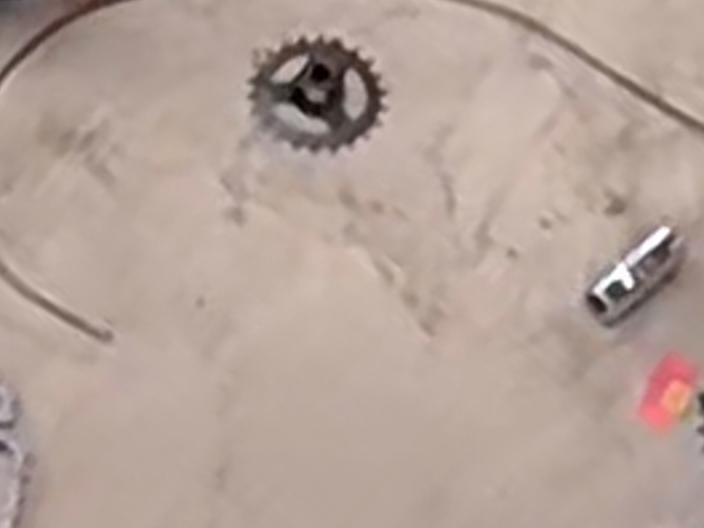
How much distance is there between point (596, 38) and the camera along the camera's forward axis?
1213 mm

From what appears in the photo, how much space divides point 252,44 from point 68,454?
0.32 m

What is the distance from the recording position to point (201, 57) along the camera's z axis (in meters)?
1.15

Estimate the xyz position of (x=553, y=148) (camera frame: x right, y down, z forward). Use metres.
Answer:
(0.127, -0.073, 1.152)

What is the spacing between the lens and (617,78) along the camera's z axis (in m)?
1.19

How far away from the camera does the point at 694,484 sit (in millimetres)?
1046

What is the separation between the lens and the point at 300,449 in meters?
1.02

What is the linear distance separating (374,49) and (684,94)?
20.5 centimetres

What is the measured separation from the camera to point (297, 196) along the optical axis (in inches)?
43.79

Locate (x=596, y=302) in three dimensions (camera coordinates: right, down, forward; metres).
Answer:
(0.147, 0.024, 1.091)

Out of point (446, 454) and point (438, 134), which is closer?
point (446, 454)

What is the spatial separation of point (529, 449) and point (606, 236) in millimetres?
155

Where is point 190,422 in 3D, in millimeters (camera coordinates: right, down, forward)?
(-94, 92, 1021)

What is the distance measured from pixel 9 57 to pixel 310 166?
20.8 cm

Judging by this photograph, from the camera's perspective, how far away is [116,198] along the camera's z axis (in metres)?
1.10

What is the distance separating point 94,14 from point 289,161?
0.544 ft

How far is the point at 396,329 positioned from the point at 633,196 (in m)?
0.18

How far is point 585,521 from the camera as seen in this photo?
102.6 centimetres

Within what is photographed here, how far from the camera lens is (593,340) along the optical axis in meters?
1.09
